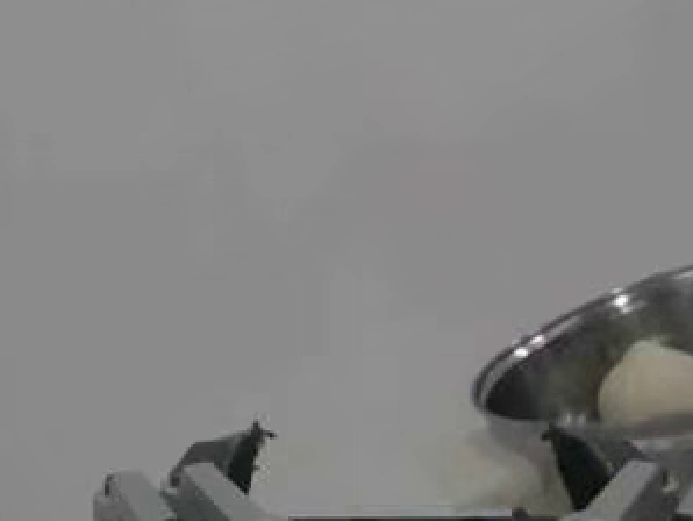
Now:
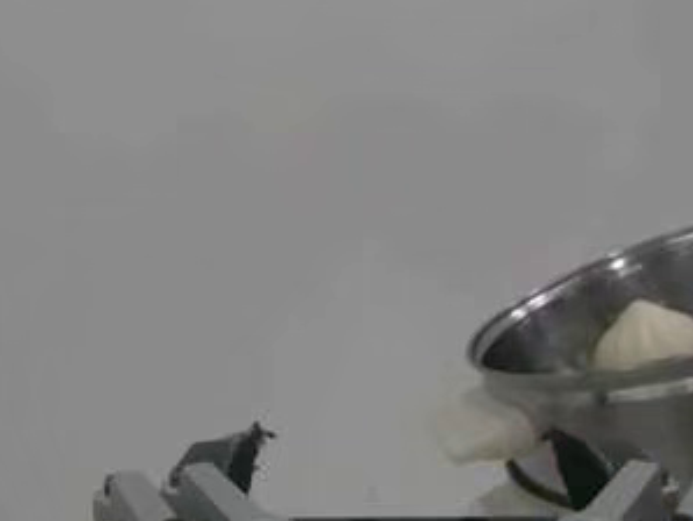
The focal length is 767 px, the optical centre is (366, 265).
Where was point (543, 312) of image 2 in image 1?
[546, 351]
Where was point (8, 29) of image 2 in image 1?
[7, 61]
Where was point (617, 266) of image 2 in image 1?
[620, 303]
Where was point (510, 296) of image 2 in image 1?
[514, 335]
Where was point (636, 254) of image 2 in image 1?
[639, 291]
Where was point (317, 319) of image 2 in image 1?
[317, 352]
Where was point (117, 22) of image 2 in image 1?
[117, 54]
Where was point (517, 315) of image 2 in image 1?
[520, 353]
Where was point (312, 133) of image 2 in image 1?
[312, 165]
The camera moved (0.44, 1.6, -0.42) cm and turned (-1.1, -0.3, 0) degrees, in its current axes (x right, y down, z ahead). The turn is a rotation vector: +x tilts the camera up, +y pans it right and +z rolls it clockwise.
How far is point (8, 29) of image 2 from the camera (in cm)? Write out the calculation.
Match in image 1: (7, 61)
Lens distortion: small
Corrected for the turn = (7, 61) rotated by (1.1, 0.3, 0) degrees = (10, 46)
Disparity in y = 46 − 29 = 17 px
Pixels from centre = 46 − 265 = -219 px
Depth = (focal length × move down − pixels from centre × move ahead) ÷ disparity = (767 × 1.6 − (-219) × (-0.42)) ÷ 17 = (1227.2 − 91.98) ÷ 17 = 1135.22 ÷ 17 = 66.8 cm
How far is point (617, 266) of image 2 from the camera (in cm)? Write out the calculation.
Match in image 1: (620, 303)
Lens distortion: small
Corrected for the turn = (620, 303) rotated by (1.1, 0.3, 0) degrees = (624, 288)
Disparity in y = 288 − 266 = 22 px
Pixels from centre = 288 − 265 = 23 px
Depth = (focal length × move down − pixels from centre × move ahead) ÷ disparity = (767 × 1.6 − 23 × (-0.42)) ÷ 22 = (1227.2 − (-9.66)) ÷ 22 = 1236.86 ÷ 22 = 56.2 cm
